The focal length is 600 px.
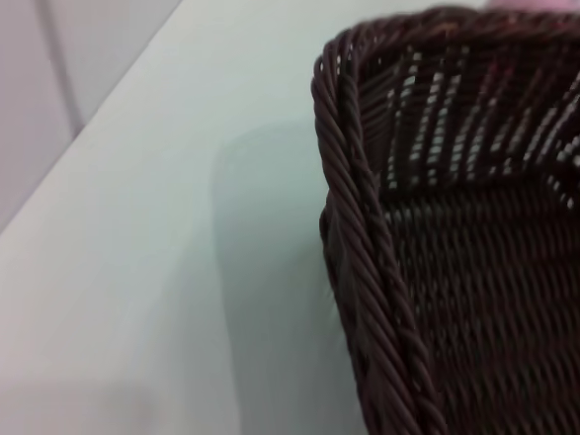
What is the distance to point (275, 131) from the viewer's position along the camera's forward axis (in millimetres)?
347

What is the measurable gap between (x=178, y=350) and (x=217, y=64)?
0.178m

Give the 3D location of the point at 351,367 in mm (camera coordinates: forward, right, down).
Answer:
(283, 29, 70)

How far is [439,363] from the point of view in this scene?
0.284m

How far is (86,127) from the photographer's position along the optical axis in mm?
333

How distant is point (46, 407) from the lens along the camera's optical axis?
0.858 feet

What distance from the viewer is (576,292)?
1.024ft

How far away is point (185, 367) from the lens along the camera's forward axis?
276 millimetres

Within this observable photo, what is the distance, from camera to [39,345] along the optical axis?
274mm

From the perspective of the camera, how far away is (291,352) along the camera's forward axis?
28.4 cm

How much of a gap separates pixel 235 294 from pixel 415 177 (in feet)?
0.381

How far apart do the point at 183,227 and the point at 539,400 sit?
7.48 inches

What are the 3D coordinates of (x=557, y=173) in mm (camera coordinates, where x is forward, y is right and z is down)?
(344, 150, -25)

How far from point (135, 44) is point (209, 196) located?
10.5 centimetres

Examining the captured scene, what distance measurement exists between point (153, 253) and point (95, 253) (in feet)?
0.093

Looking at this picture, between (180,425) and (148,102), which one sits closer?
(180,425)

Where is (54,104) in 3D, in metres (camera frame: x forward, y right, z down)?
(0.297, -0.115, -0.056)

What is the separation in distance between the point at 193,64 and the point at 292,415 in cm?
21.2

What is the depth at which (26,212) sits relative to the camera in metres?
0.305
